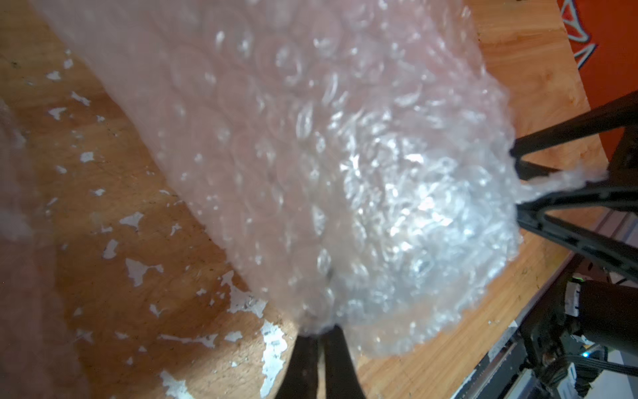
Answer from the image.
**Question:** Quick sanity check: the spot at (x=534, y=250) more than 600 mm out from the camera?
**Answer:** no

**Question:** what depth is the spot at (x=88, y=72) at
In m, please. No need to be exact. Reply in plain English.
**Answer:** The distance from the camera to the spot at (x=88, y=72) is 0.11 m.

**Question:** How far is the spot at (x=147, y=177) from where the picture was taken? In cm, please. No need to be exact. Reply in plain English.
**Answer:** From where the picture was taken, the spot at (x=147, y=177) is about 12 cm away.

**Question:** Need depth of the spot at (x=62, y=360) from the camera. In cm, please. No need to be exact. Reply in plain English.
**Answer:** Measured from the camera, the spot at (x=62, y=360) is 10 cm away.

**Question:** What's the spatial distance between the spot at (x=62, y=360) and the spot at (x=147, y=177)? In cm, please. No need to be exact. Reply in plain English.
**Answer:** The distance from the spot at (x=62, y=360) to the spot at (x=147, y=177) is 8 cm.

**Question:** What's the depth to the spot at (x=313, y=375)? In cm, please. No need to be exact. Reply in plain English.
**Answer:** The z-distance from the camera to the spot at (x=313, y=375) is 6 cm.

